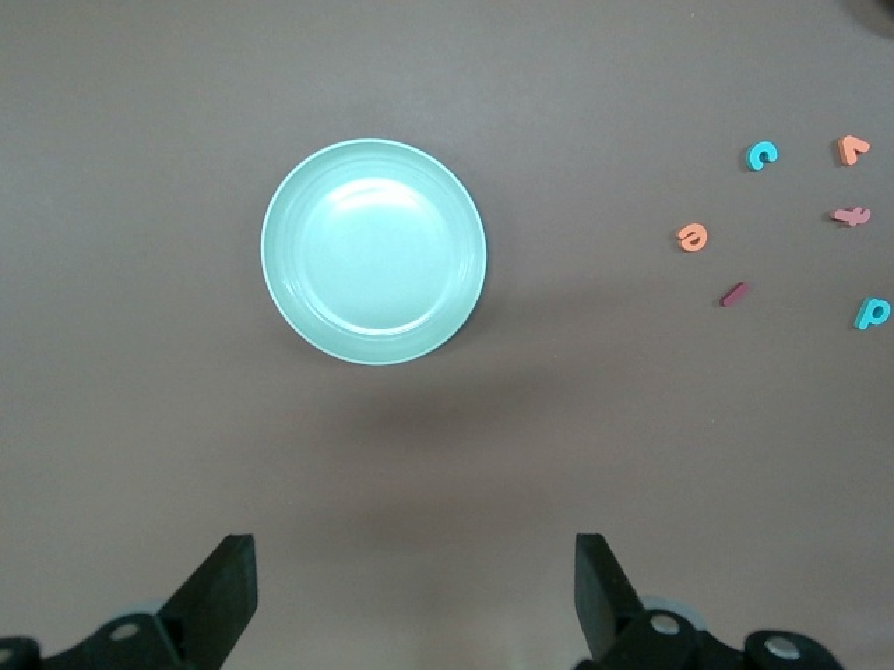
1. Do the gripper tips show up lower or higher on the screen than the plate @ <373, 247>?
lower
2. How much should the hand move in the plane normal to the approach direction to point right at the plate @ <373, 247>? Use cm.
6.1 cm left, 11.8 cm up
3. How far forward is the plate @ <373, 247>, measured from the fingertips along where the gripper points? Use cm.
33.9 cm
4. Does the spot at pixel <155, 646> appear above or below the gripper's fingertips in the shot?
below
